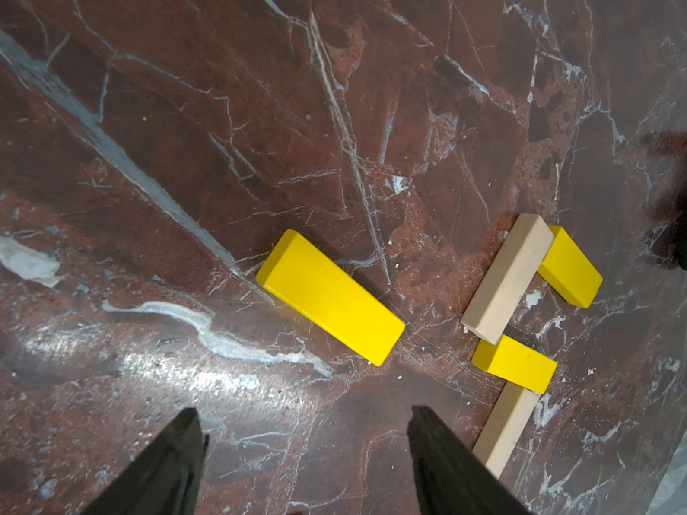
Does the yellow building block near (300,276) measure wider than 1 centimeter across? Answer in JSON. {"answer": true}
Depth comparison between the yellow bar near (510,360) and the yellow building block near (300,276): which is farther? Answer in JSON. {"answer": "yellow bar"}
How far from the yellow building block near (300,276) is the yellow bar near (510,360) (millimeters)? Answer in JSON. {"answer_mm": 195}
